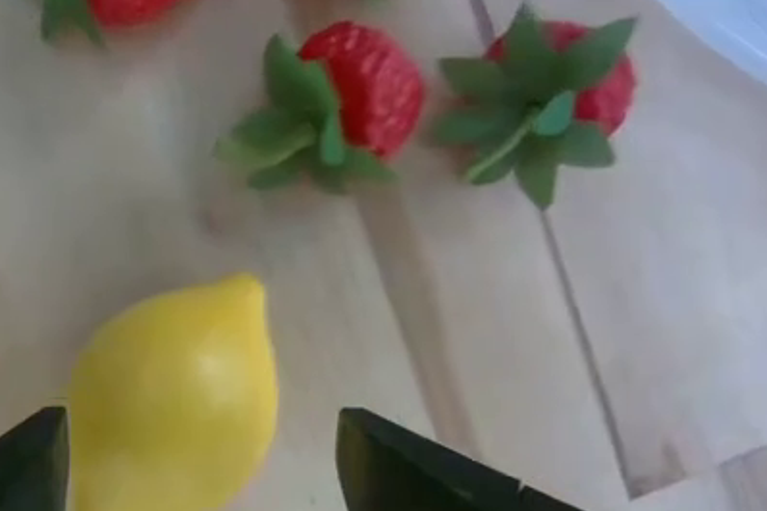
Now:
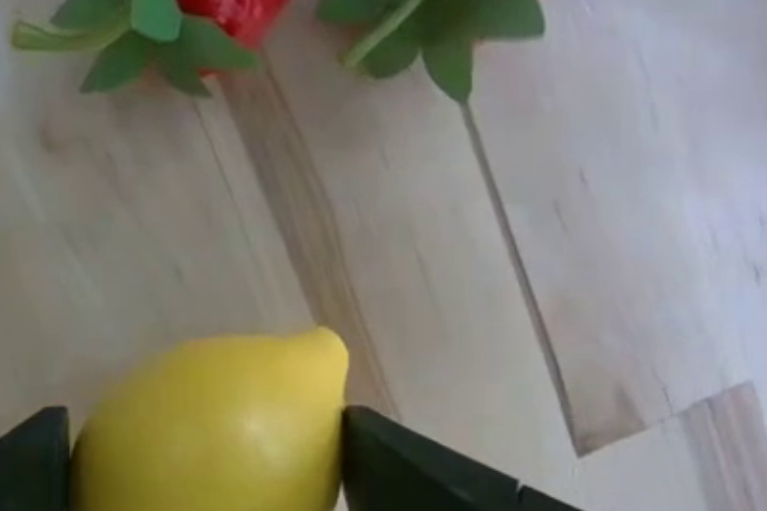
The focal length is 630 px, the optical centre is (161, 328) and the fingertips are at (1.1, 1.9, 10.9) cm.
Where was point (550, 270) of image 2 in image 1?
[609, 340]
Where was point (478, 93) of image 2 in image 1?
[558, 205]
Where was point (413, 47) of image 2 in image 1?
[508, 166]
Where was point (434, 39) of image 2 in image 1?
[525, 161]
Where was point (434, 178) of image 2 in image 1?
[515, 269]
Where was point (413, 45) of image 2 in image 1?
[509, 164]
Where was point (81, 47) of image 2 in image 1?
[261, 161]
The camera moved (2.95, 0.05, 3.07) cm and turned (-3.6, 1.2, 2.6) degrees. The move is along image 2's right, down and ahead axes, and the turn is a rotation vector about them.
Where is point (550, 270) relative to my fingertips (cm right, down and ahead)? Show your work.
Same point in image 1: (609, 340)
Lens distortion: small, but the shift is too small to rely on once the turn is undone
Depth ≈ 13.1 cm
Right of the camera = (x - centre x) × depth / focal length = (550 - 161) × 13.1 / 630 = 8.1 cm
Down from the camera = (y - centre y) × depth / focal length = (270 - 328) × 13.1 / 630 = -1.2 cm
Offset = (right, down, depth) - fingertips = (8.1, -1.2, 13.1) - (1.1, 1.9, 10.9) = (7.0, -3.1, 2.2) cm
Would the fingertips close on that exact spot? no
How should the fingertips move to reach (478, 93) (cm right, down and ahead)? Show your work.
Same point in image 1: (558, 205)
Lens distortion: small
Without the rotation = (558, 205) rotated by (3.6, -1.2, -2.6) degrees = (539, 147)
Parallax in x = 539 - 478 = 61 px
Pixels from centre = 539 - 161 = 378 px
Depth = (focal length × move right - pixels from centre × move ahead) / parallax = (630 × 2.95 - 378 × 3.07) / 61 = (1858.5 - 1160.46) / 61 = 698.04 / 61 = 11.4 cm
Right of the camera = (x - centre x) × depth / focal length = (478 - 161) × 11.4 / 630 = 5.7 cm
Down from the camera = (y - centre y) × depth / focal length = (93 - 328) × 11.4 / 630 = -4.3 cm
Offset = (right, down, depth) - fingertips = (5.7, -4.3, 11.4) - (1.1, 1.9, 10.9) = (4.6, -6.2, 0.5) cm
Would the fingertips close on that exact spot? no
